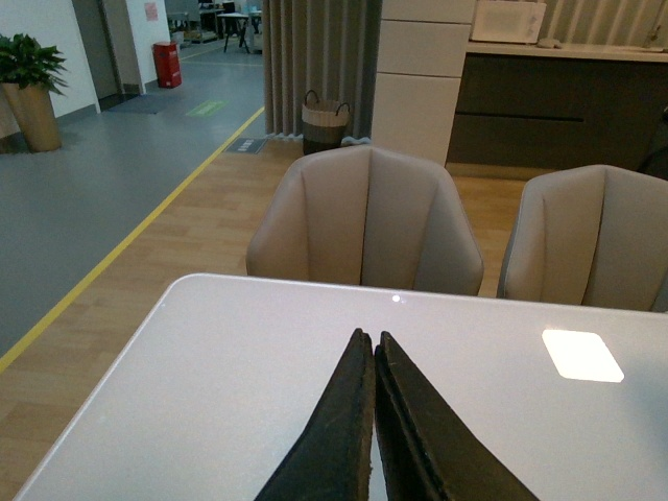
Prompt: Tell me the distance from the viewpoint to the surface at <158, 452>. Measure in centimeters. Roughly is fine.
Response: 48 centimeters.

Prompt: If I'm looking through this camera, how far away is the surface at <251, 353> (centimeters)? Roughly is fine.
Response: 62 centimeters.

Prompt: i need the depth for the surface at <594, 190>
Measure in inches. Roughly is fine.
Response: 33 inches.

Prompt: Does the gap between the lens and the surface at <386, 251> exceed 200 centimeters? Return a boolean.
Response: False

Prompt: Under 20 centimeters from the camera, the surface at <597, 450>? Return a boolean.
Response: False

